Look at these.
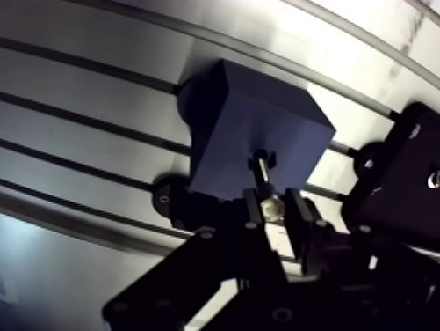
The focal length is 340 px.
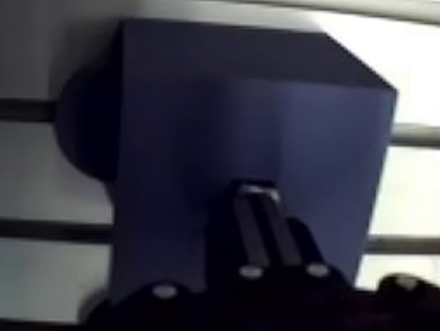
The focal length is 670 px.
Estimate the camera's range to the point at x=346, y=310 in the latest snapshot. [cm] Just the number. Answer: 12.3
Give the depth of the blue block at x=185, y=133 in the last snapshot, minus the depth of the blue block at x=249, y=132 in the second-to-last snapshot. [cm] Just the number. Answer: -3.1
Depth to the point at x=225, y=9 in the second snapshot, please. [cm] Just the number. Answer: 23.2
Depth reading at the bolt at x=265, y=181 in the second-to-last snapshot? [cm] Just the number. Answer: 18.8
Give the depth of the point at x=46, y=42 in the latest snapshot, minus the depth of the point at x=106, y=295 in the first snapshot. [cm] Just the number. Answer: -15.9
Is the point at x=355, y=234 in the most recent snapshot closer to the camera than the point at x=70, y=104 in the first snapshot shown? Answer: Yes
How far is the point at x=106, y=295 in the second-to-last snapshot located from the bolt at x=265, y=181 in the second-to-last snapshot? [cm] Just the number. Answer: 30.4
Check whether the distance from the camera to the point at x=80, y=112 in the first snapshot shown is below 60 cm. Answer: Yes
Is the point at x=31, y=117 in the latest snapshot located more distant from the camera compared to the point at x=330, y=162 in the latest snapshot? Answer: Yes
